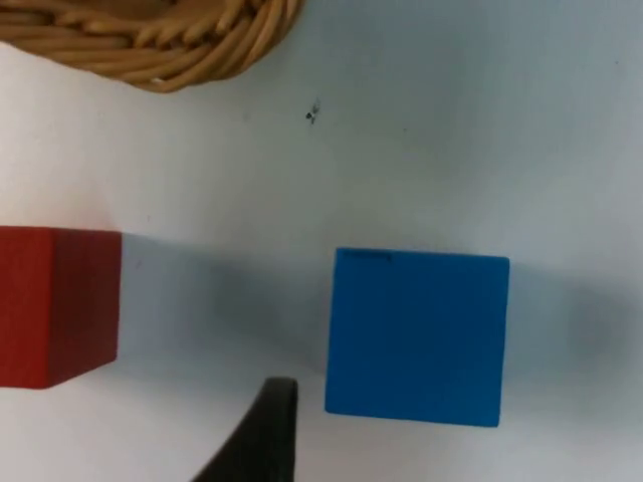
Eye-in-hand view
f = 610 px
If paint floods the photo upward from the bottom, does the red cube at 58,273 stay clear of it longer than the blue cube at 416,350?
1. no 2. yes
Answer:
2
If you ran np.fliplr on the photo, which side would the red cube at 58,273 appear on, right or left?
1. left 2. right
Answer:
2
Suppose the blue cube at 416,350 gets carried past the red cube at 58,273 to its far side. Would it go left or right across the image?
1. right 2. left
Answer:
2
